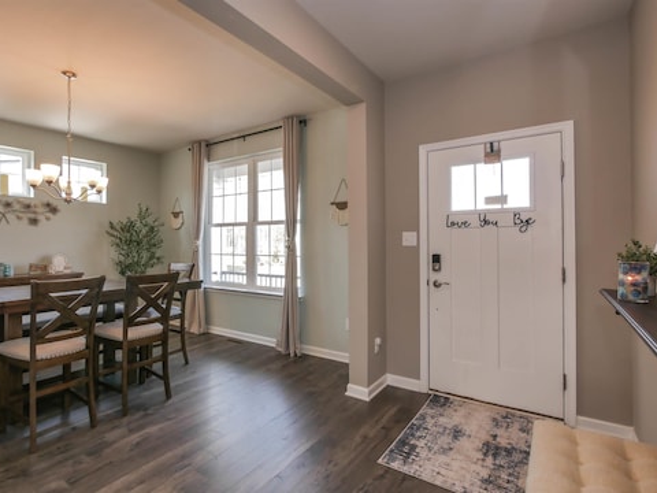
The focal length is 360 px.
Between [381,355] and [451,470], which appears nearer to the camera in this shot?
[451,470]

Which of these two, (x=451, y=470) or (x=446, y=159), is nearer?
(x=451, y=470)

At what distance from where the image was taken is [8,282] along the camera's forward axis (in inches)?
138

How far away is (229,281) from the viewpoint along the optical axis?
4.96 m

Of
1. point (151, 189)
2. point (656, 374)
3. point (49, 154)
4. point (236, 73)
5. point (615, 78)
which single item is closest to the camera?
point (656, 374)

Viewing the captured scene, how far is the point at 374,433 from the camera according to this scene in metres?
2.48

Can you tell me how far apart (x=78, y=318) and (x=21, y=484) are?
36.5 inches

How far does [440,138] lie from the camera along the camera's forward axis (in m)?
3.09

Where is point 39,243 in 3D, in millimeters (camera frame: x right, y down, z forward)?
(-3636, -46, 4145)

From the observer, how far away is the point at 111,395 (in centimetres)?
284

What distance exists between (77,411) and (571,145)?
401cm

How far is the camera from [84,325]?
2.29 metres

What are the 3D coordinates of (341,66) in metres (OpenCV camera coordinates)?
(0.08, -1.30, 2.65)

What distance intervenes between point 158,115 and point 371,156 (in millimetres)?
2538

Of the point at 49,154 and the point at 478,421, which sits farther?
the point at 49,154

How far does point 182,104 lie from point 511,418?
4.00m

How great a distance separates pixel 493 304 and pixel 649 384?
937 mm

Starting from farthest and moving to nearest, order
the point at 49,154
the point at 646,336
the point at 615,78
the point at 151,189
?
the point at 151,189 → the point at 49,154 → the point at 615,78 → the point at 646,336

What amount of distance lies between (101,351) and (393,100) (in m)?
3.38

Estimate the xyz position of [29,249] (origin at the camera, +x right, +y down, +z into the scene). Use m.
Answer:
(-3.68, 0.04, 4.05)

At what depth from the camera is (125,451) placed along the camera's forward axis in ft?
6.88

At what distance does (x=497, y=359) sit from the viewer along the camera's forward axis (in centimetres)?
294

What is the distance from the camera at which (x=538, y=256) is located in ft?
9.19
